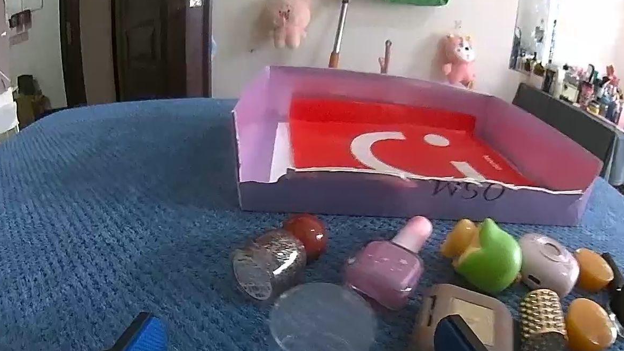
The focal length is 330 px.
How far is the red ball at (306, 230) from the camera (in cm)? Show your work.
True span ≈ 2.5 cm
Edges: (295, 215), (322, 252)
Span in pixels = √((322 - 295)² + (252 - 215)²) = 46 px
Distance from the camera = focal length · true span / span in pixels = 330 · 2.5 / 46 = 17.9 cm
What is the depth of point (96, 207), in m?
0.22
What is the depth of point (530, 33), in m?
1.14
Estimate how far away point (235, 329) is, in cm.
14.2
